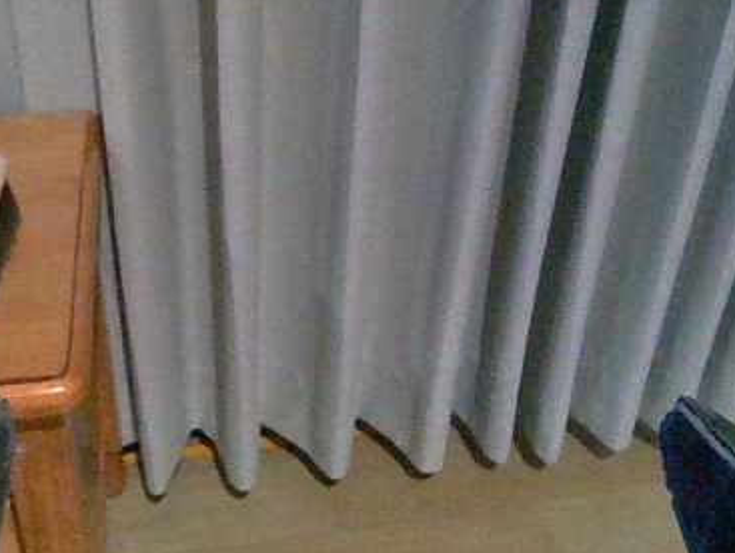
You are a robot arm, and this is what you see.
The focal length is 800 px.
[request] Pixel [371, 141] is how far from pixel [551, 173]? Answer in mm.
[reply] 191 millimetres
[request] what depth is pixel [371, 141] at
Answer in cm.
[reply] 80.0 centimetres
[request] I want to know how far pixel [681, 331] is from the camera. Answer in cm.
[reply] 104.5 centimetres
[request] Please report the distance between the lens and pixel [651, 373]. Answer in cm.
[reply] 109.9 centimetres
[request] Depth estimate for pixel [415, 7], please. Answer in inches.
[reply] 30.1 inches
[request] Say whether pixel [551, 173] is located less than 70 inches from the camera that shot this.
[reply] Yep
